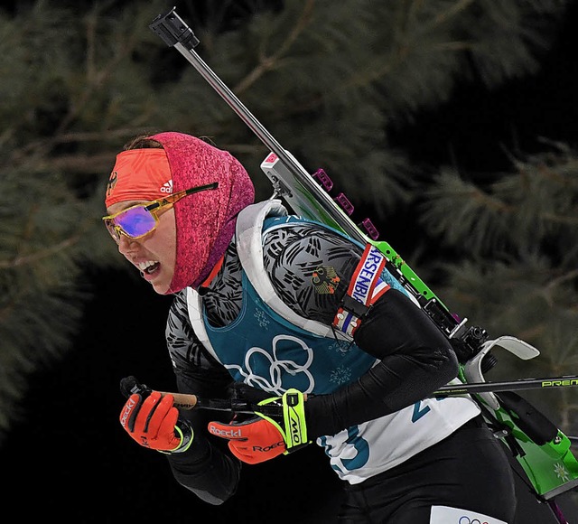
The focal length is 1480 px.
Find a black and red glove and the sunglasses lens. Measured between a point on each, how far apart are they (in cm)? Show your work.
Black and red glove: pixel (267, 430), depth ≈ 206.7 cm
Sunglasses lens: pixel (135, 221), depth ≈ 212.1 cm
Gap in the image plane ≈ 34.8 cm
Depth gap = 212.1 - 206.7 = 5.4 cm
Straight-line distance = √(gap in the image plane² + depth gap²) = √(34.8² + 5.4²) = 35.2 cm
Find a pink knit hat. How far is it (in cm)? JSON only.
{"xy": [203, 206], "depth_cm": 215.1}
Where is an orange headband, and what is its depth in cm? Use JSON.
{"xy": [139, 176], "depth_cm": 214.4}
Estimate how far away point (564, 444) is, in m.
2.280
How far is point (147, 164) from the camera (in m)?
2.154
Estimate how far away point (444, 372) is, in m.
2.037
